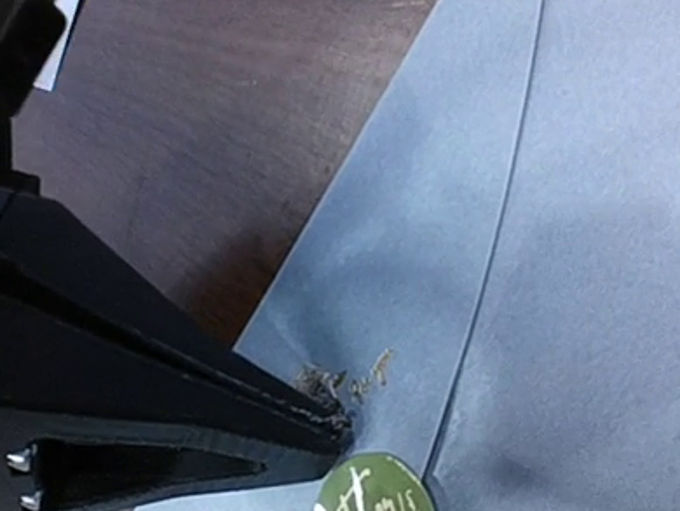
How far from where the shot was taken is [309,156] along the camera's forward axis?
0.141 metres

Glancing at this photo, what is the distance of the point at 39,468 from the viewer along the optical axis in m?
0.101

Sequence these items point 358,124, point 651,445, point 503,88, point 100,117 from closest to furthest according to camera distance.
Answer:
point 651,445 < point 503,88 < point 358,124 < point 100,117

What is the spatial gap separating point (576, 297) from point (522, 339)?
0.50 inches

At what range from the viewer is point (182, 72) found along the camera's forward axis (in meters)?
0.173

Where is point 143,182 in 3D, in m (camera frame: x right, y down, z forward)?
(-0.061, -0.023, 0.177)

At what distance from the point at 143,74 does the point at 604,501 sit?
179 mm

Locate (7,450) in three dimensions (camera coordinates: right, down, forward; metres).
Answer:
(-0.055, 0.033, 0.084)

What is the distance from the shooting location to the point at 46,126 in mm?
221

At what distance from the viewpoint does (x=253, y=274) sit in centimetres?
14.7

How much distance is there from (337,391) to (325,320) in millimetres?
16

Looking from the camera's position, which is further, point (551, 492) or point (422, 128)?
point (422, 128)

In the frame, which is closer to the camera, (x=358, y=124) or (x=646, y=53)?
(x=646, y=53)

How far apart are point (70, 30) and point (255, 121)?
0.417 ft

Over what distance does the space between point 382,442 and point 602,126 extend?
2.99 inches

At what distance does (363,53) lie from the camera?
0.135 meters

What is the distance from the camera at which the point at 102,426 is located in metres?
0.087

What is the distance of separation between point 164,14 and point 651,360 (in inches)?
6.86

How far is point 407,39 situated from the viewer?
5.06 inches

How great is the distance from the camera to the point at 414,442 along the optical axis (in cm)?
11.4

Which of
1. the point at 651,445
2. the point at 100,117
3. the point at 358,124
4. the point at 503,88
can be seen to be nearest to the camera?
the point at 651,445

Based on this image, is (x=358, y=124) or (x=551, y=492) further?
(x=358, y=124)

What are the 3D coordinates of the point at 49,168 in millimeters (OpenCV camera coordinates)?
(-116, -35, 215)
